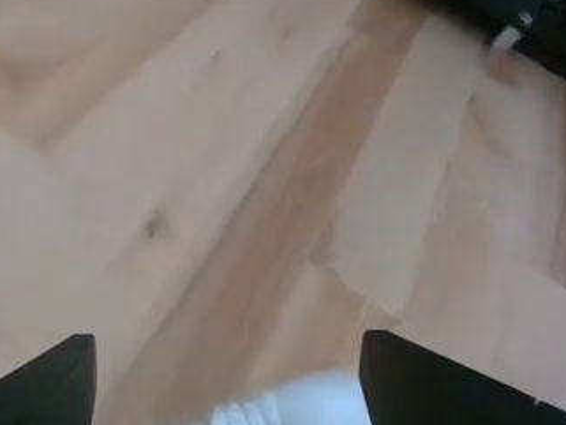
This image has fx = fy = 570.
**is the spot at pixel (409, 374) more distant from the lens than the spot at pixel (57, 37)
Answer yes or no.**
No

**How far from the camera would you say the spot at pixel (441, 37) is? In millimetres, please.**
~414 mm

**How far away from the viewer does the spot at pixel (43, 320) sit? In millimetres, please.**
~172 mm

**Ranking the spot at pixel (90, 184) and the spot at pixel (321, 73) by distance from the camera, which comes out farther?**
The spot at pixel (321, 73)

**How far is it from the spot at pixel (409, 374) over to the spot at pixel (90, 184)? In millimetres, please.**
~158 mm

